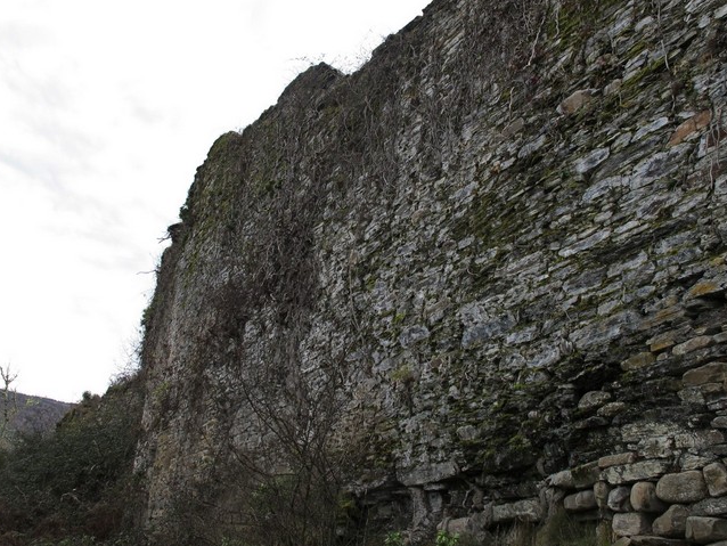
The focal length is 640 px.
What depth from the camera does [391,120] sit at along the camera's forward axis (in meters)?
8.18

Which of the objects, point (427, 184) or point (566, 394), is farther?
point (427, 184)

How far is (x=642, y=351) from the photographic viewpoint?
13.9 ft

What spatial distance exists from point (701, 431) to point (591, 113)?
2718mm

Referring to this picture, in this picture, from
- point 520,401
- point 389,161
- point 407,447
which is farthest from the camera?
point 389,161

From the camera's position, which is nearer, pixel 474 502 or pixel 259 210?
pixel 474 502

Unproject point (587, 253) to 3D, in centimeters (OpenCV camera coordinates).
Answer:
(172, -15, 487)

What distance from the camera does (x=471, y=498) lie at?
5.33m

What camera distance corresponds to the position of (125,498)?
11.3 meters

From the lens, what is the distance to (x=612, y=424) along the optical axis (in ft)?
14.0

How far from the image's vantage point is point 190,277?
12980 millimetres

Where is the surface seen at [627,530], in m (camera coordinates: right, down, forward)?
(1.59, 1.55, 3.83)

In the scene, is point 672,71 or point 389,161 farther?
point 389,161

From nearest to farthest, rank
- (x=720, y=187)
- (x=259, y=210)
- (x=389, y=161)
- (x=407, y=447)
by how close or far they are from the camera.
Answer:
(x=720, y=187) < (x=407, y=447) < (x=389, y=161) < (x=259, y=210)

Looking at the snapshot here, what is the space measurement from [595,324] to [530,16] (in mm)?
3403

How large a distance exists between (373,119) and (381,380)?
3724 millimetres

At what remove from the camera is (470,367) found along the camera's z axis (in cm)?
567

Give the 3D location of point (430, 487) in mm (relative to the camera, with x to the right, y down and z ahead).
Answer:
(597, 1917, 5707)

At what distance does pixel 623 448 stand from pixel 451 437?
176 centimetres

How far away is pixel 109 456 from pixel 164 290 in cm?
374

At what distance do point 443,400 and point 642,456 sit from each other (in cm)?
212

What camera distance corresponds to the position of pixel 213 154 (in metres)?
14.6

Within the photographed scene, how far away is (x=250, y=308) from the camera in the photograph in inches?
394
